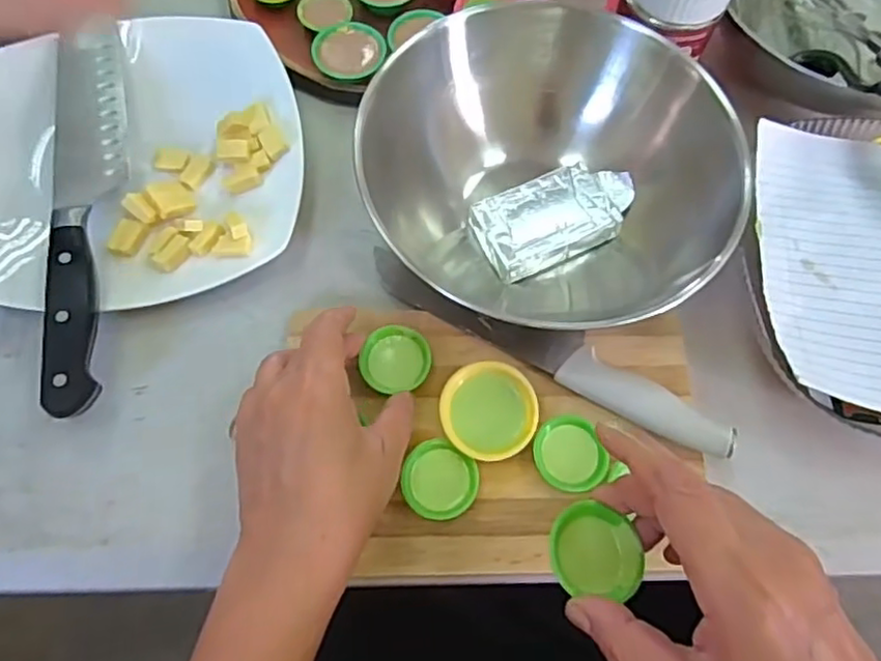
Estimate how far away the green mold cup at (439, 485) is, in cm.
39.5
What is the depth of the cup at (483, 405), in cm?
40.8
